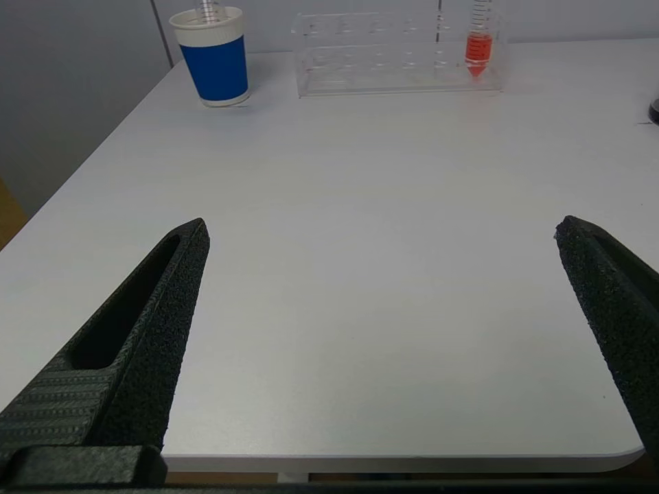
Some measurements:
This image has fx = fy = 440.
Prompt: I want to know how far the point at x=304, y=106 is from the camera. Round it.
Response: 0.52 m

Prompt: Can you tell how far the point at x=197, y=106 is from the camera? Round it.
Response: 0.54 m

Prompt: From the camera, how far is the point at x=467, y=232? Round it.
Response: 0.32 m

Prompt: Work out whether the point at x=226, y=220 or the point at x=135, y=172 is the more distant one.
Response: the point at x=135, y=172

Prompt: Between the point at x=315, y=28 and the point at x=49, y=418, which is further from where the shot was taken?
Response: the point at x=315, y=28

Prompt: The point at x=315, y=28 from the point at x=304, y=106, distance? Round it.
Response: 0.21 m

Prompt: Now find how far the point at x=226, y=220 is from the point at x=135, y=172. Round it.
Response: 0.13 m

